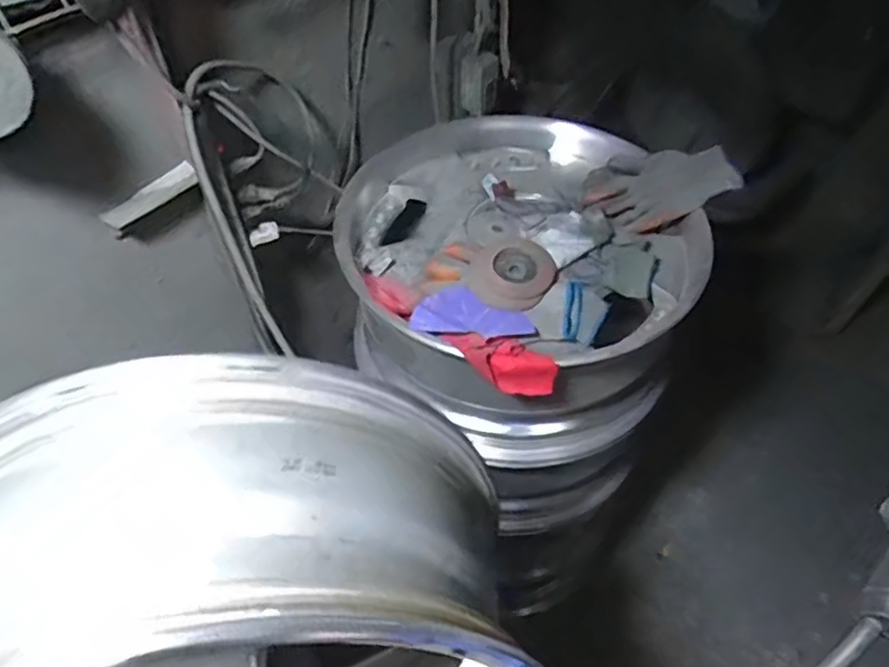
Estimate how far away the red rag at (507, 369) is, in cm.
76.5
